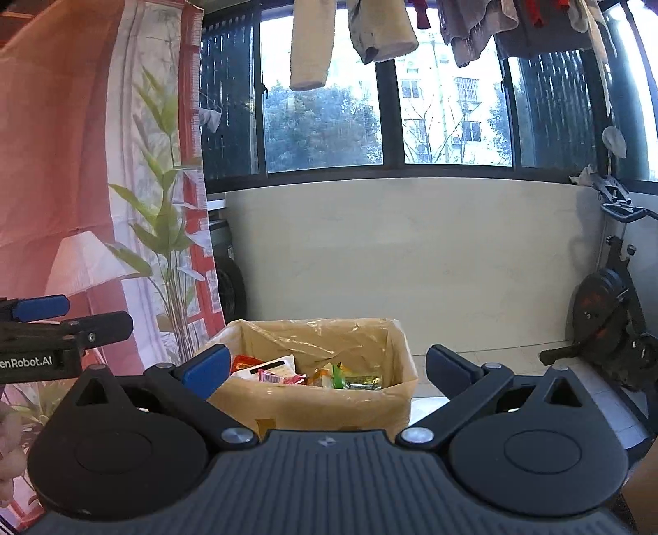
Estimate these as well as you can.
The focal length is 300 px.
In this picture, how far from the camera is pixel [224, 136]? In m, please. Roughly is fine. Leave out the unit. 1.7
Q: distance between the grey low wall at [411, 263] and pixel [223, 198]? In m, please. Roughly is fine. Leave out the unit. 1.1
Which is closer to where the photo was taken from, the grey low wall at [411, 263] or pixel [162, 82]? pixel [162, 82]
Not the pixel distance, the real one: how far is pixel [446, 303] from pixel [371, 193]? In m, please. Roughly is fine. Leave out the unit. 0.7
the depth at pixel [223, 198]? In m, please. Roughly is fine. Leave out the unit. 1.6
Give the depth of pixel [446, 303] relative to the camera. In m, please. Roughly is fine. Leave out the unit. 1.5
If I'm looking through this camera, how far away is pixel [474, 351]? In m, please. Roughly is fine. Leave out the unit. 1.6
